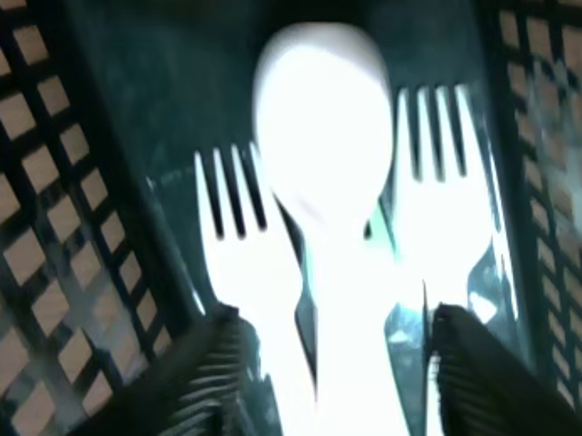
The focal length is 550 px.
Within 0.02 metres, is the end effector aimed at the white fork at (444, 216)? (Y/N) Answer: N
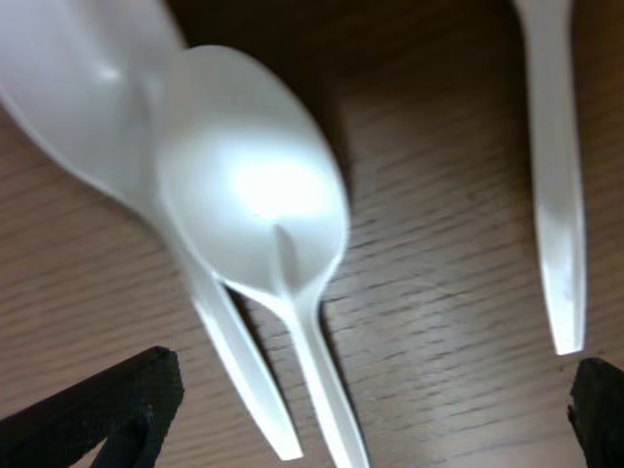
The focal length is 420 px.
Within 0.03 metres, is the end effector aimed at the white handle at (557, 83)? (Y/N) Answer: N
